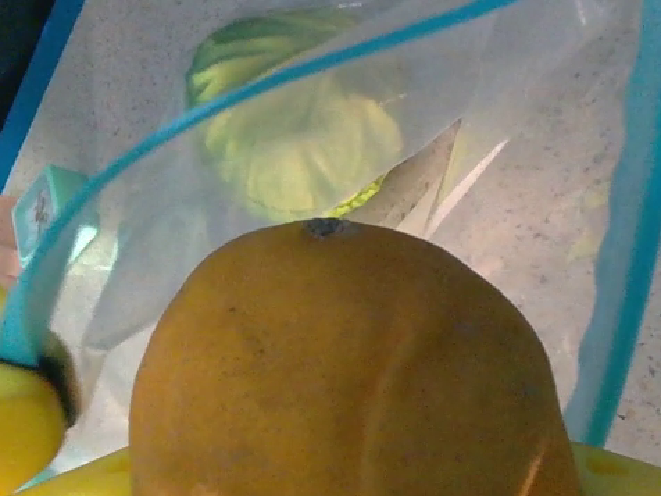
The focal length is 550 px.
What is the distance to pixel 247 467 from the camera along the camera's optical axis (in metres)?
0.056

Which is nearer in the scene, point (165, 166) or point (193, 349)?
point (193, 349)

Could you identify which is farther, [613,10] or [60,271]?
[60,271]

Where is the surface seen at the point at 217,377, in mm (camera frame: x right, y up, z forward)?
(-13, -14, 61)

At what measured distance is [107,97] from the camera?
443 mm

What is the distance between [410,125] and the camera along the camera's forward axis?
26.6 centimetres

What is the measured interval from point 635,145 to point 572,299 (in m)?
0.066

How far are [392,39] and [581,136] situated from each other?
0.105 metres

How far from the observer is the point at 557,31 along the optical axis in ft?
0.778

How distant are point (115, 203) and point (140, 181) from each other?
30 millimetres

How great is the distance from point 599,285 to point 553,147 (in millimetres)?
62

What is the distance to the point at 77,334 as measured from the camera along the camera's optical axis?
40.0 centimetres

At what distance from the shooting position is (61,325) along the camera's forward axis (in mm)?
410

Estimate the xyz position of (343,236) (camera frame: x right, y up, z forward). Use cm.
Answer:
(0.2, 0.1, 6.9)

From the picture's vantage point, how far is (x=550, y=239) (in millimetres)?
223

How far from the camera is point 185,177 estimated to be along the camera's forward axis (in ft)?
1.170

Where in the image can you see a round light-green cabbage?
[299,132]

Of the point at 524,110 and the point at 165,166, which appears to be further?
the point at 165,166
